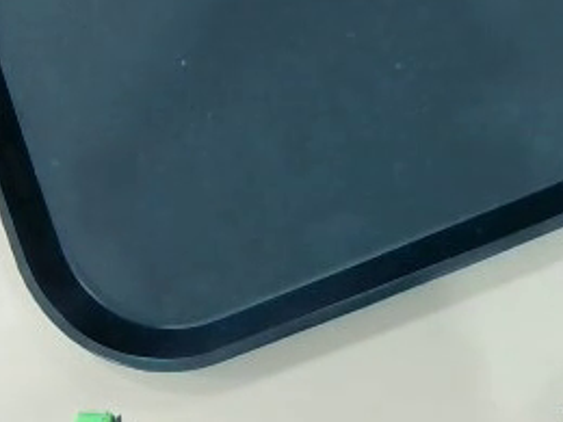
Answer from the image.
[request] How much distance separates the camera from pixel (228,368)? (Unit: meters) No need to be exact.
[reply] About 0.28 m.
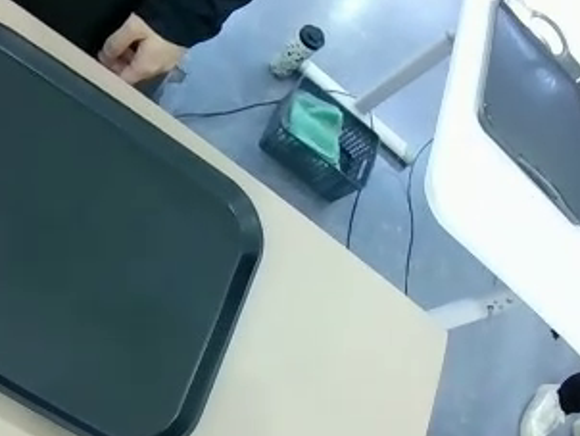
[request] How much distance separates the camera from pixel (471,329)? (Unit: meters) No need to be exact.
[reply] About 2.17 m.
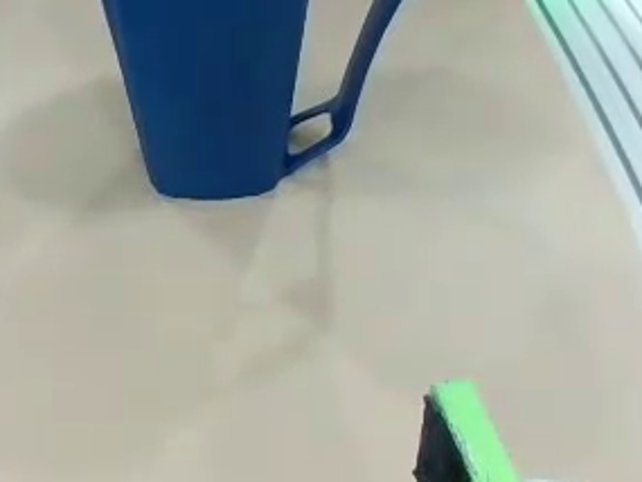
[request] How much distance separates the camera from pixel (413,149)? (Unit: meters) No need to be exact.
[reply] About 0.32 m.
